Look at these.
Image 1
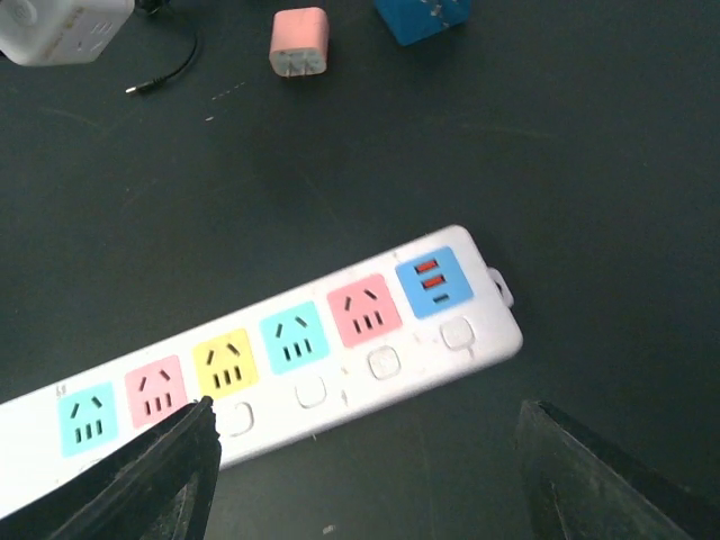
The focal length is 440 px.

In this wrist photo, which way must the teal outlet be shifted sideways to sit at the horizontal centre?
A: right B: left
A: right
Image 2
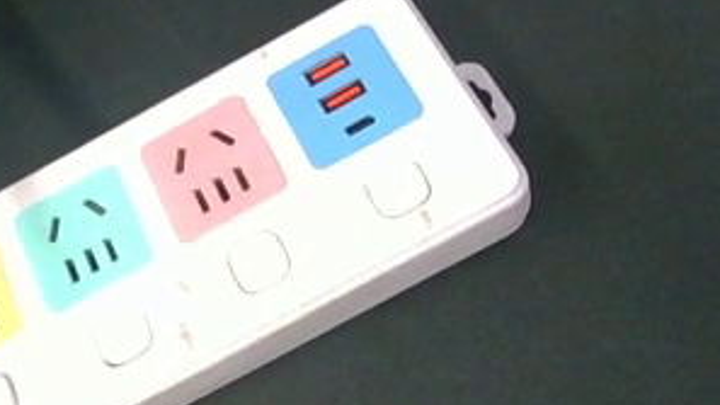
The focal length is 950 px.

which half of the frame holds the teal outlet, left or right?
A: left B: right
A: left
